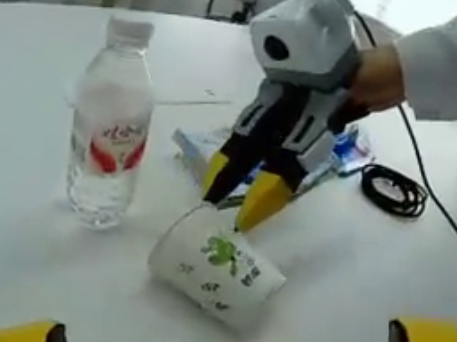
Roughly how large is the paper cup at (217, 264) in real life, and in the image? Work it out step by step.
Physical size ≈ 8.5 cm
Opposite edges: (167, 231), (266, 298)
Size in pixels = √((266 − 167)² + (298 − 231)²) = 120 px
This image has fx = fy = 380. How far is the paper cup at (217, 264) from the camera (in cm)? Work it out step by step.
Depth = focal length × physical size / size in pixels = 380 × 8.5 / 120 = 26.9 cm
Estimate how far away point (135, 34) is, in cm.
23.5
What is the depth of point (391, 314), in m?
0.321
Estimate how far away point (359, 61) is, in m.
0.298
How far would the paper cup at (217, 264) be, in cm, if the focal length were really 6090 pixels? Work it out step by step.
Depth = focal length × physical size / size in pixels = 6090 × 8.5 / 120 = 431.4 cm
